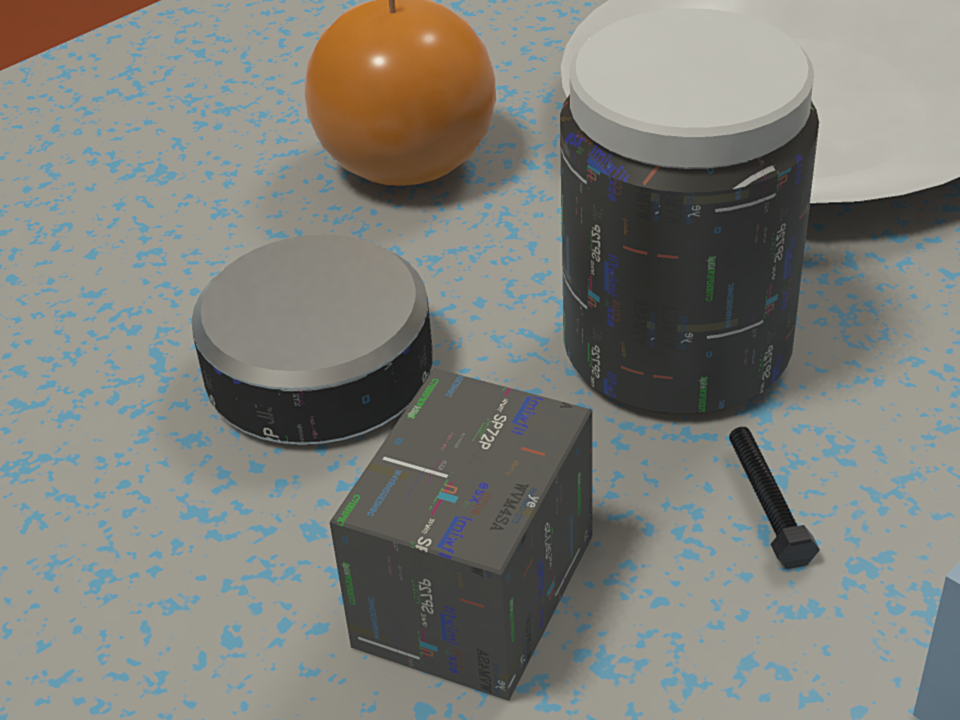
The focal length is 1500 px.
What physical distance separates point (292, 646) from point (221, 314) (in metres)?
0.130

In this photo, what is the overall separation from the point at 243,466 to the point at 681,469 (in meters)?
0.152

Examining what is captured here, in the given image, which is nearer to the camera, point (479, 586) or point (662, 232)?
point (479, 586)

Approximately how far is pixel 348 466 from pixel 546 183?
0.182 meters

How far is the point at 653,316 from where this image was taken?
0.500 meters

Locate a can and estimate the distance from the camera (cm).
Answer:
[313,339], 52.1 cm

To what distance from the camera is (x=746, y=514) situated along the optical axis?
19.59 inches

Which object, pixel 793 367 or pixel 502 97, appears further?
pixel 502 97

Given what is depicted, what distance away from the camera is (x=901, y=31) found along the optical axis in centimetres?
70.5

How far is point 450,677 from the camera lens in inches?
17.75

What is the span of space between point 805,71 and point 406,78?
180mm

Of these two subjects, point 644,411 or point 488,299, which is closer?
point 644,411

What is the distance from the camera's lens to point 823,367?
549mm

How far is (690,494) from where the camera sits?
506 mm

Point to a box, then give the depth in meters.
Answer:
[466,531], 0.419 meters

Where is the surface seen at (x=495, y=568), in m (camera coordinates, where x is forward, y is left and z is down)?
(0.409, -0.004, 0.057)

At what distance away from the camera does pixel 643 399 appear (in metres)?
0.526

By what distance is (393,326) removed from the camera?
1.721 ft

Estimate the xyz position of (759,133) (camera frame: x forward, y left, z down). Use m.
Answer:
(0.459, -0.085, -0.069)
